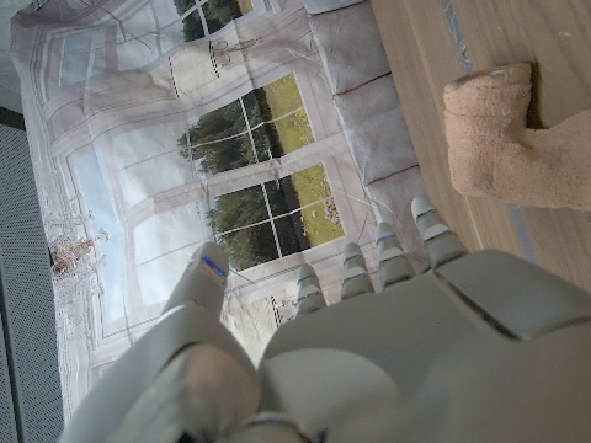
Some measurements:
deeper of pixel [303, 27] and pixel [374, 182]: pixel [303, 27]
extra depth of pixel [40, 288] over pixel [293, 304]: 31.4 inches
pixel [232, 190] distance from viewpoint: 22.1 inches
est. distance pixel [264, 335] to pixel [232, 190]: 10.4 inches
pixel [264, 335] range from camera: 19.4 inches
